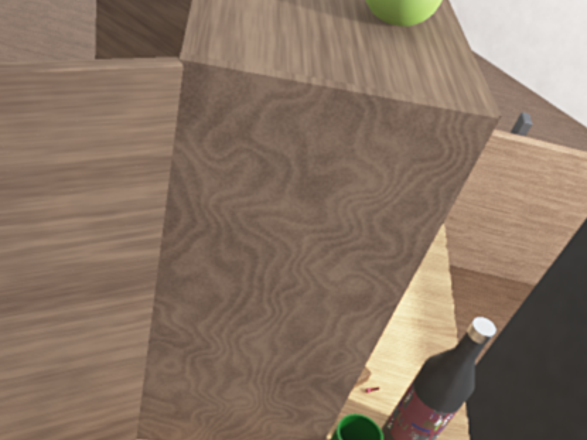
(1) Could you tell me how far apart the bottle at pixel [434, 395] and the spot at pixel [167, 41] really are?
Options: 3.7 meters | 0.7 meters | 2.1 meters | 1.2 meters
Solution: 0.7 meters
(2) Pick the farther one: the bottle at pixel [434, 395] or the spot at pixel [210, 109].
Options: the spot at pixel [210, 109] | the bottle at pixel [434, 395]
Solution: the bottle at pixel [434, 395]
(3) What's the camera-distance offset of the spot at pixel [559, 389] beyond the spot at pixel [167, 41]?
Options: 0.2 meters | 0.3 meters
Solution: 0.3 meters
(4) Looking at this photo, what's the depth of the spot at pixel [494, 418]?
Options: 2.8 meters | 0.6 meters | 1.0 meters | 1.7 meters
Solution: 1.7 meters
